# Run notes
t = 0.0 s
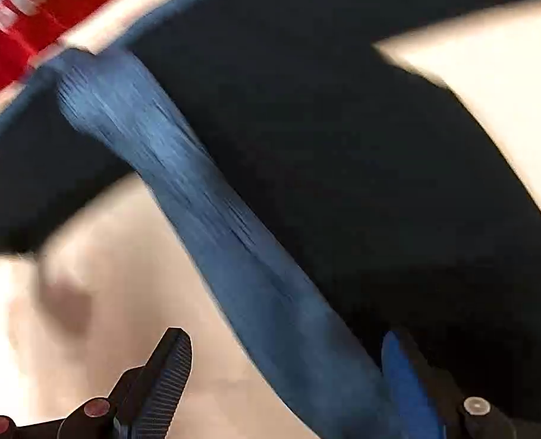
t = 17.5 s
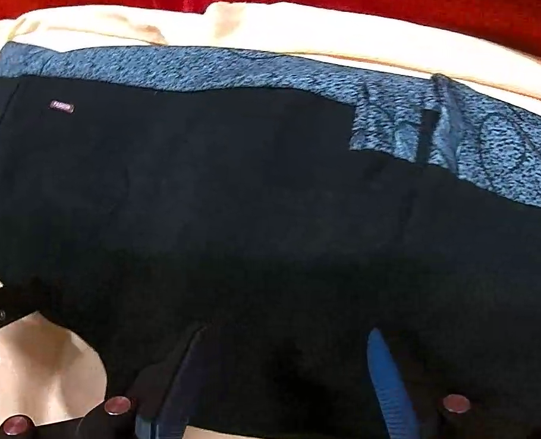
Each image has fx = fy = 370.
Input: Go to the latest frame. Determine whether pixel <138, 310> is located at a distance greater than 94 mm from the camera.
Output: yes
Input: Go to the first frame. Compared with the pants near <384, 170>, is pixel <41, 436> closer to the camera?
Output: yes
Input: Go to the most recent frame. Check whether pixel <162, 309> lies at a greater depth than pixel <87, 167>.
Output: no
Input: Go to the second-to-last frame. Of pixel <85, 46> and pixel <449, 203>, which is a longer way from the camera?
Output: pixel <85, 46>
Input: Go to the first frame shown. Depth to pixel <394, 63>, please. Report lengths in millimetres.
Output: around 186 mm
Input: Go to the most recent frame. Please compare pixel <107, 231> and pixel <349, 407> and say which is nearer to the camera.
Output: pixel <349, 407>
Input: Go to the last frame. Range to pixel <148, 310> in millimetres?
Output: around 186 mm
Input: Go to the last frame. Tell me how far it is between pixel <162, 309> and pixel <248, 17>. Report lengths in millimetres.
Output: around 208 mm
